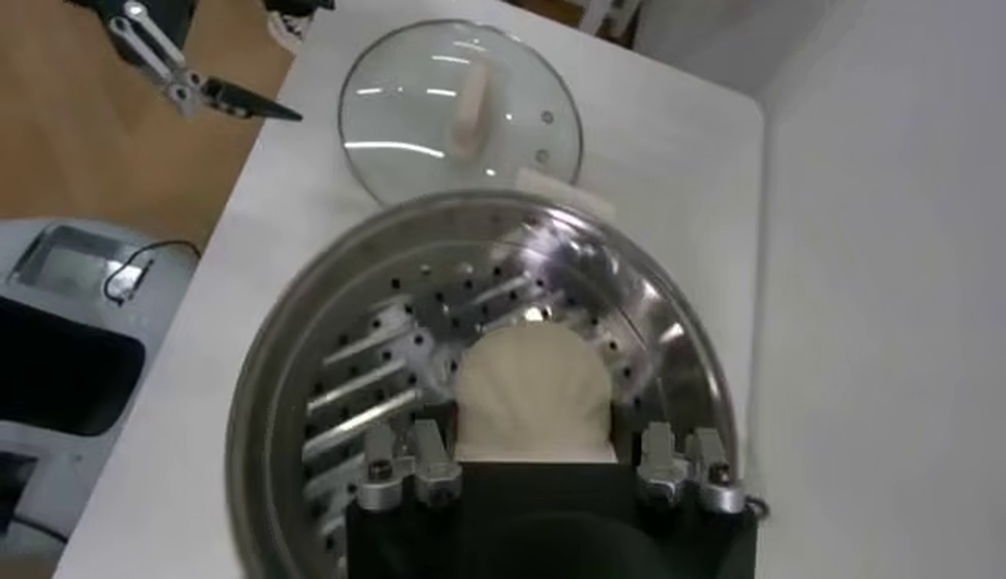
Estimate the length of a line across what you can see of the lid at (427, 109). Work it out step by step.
Real size ≈ 27.7 cm
Edges: (340, 120), (569, 93)
Apparent size = √((569 − 340)² + (120 − 93)²) = 231 px
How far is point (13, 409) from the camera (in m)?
0.752
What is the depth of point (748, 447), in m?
0.560
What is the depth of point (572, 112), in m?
0.633
